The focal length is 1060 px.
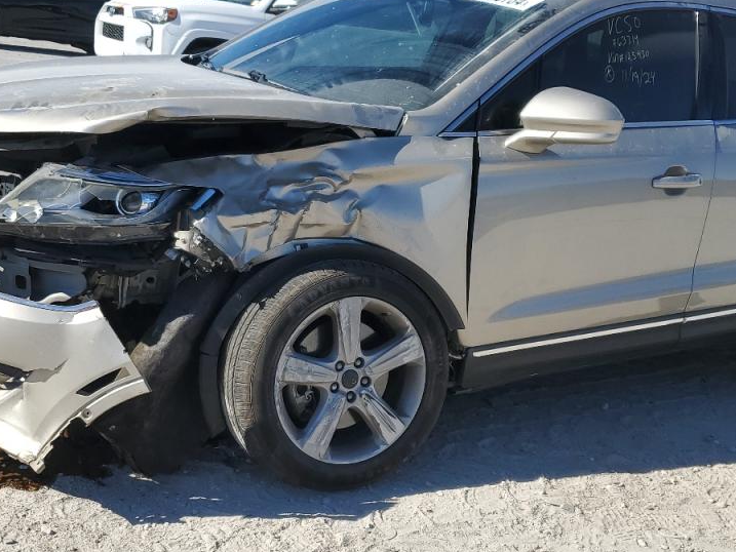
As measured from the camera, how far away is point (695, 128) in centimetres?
421

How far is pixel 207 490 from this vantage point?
3.46 metres

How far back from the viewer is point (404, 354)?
3.55 metres

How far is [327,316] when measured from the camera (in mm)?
3423

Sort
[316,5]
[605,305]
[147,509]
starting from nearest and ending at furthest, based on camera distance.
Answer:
[147,509], [605,305], [316,5]

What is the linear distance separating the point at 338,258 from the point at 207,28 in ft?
34.8

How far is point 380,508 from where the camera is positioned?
3510mm

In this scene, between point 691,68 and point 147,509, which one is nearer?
point 147,509

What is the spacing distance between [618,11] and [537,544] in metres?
2.04

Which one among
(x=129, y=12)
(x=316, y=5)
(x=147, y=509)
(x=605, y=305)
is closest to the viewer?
(x=147, y=509)

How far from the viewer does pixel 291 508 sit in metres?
3.42

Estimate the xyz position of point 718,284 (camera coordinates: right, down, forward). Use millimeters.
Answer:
(1454, 36, 4410)

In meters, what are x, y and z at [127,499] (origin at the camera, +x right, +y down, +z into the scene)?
(-0.76, 0.71, 3.36)

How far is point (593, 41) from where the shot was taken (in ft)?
13.1

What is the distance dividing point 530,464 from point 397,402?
67 cm

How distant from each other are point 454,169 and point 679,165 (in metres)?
1.07

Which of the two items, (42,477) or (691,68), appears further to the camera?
(691,68)

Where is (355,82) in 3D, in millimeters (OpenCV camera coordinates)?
(-45, -712, 3910)

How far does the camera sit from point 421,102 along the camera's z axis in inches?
144

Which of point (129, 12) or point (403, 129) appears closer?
point (403, 129)

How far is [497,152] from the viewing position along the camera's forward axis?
3.66 m

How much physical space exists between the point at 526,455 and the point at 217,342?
1.43m

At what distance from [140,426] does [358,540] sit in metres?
0.76
